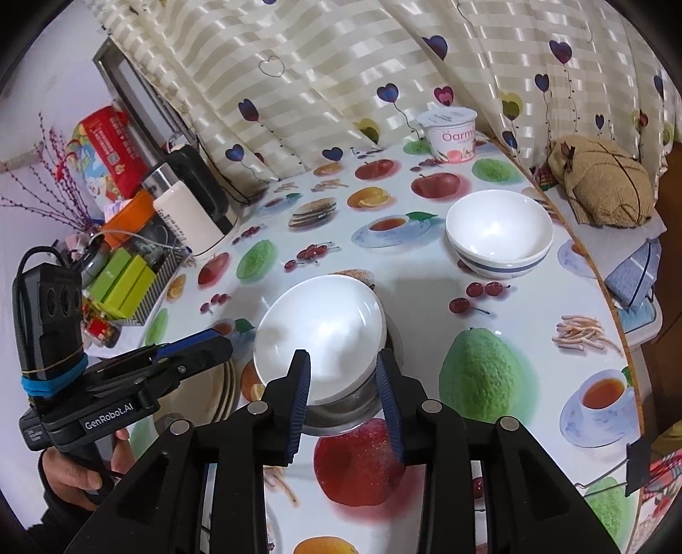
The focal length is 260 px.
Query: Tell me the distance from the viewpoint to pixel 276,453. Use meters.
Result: 0.062 meters
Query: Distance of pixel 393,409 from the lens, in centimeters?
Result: 7.9 centimeters
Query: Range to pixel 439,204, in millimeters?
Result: 351 millimeters
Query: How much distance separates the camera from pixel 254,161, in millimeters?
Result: 585 millimeters
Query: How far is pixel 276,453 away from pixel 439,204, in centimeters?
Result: 37.3 centimeters
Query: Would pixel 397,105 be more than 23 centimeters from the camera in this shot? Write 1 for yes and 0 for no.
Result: 1
